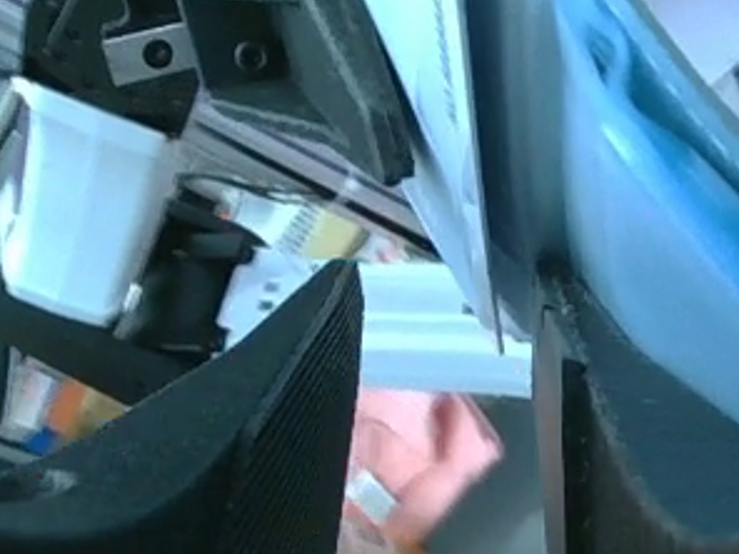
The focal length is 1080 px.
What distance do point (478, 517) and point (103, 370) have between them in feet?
1.16

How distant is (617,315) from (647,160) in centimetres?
2.6

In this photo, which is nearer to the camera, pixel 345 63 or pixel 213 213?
pixel 345 63

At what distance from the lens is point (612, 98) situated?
99 mm

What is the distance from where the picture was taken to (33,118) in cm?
38.8

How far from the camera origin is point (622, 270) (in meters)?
0.11

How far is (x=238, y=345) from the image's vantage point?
0.12 metres

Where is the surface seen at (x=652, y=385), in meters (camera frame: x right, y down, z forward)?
(0.027, 0.010, 0.099)

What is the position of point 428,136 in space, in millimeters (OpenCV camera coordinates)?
(8, -18, 137)

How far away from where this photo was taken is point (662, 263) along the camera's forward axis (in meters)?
0.10

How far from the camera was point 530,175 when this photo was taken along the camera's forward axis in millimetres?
121

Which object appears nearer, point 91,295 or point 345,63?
point 345,63

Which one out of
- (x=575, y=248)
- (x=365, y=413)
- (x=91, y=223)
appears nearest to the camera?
(x=575, y=248)

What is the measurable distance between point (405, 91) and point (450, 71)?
2.8 centimetres

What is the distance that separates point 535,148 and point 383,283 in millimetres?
396

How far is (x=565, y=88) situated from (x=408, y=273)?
40.4 centimetres

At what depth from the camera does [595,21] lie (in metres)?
0.10

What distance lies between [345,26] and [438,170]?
0.088 ft

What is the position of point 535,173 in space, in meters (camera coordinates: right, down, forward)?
(0.019, -0.012, 0.119)

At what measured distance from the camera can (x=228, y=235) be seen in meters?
0.55

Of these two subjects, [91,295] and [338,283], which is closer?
[338,283]

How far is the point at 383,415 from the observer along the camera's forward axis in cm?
79.0

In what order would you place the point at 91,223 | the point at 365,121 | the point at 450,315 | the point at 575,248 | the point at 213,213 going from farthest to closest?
the point at 213,213 → the point at 450,315 → the point at 91,223 → the point at 365,121 → the point at 575,248
